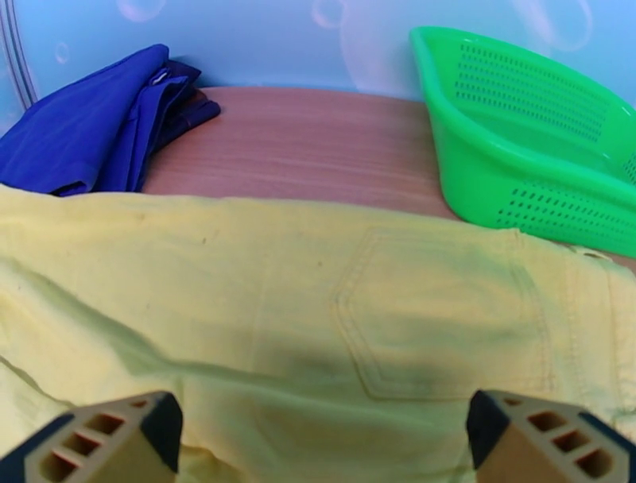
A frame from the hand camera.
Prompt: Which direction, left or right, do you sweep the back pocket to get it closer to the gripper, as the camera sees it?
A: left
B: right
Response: A

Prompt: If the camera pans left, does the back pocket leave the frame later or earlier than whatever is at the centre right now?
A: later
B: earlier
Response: B

